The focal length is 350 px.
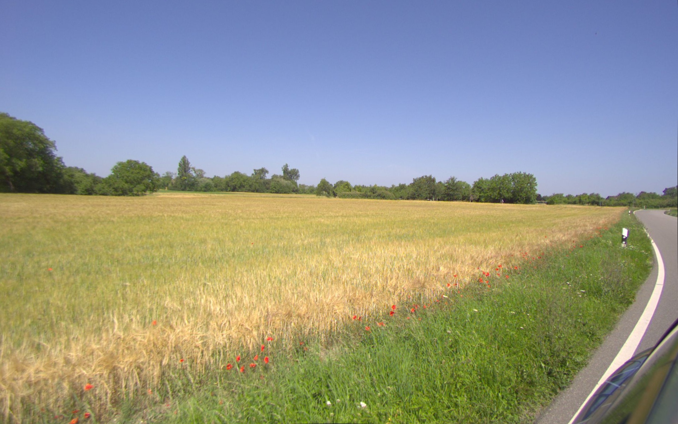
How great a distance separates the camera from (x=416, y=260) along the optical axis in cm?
971

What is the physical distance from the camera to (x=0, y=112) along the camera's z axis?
6724 centimetres

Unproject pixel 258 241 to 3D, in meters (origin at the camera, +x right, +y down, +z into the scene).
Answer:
(-2.75, 1.15, 12.70)

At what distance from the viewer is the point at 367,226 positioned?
61.3ft

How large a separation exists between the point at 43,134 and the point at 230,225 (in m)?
84.2

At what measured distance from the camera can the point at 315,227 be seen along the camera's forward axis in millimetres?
17432

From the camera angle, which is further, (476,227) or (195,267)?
(476,227)

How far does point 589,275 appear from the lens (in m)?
6.71

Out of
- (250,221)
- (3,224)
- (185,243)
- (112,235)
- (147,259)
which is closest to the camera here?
(147,259)

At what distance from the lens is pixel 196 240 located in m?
12.1

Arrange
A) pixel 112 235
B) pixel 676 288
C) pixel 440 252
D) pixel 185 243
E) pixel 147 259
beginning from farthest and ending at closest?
pixel 112 235 → pixel 185 243 → pixel 440 252 → pixel 147 259 → pixel 676 288

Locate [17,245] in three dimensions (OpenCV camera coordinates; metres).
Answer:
(-8.94, 1.02, 9.87)

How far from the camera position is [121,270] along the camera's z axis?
24.2 ft

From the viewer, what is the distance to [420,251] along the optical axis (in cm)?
1078

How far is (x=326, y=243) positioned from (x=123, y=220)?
38.7ft

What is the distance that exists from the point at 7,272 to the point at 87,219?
1178 centimetres

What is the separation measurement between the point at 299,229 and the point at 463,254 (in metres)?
8.84

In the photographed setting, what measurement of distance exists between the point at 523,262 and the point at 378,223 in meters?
12.8

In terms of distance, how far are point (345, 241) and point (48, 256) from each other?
885 centimetres

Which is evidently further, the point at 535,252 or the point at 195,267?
the point at 535,252

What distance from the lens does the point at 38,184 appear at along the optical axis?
77556 millimetres

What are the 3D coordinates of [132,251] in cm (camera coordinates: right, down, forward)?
(-553, 114, 963)

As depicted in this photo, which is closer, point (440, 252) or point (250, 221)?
point (440, 252)
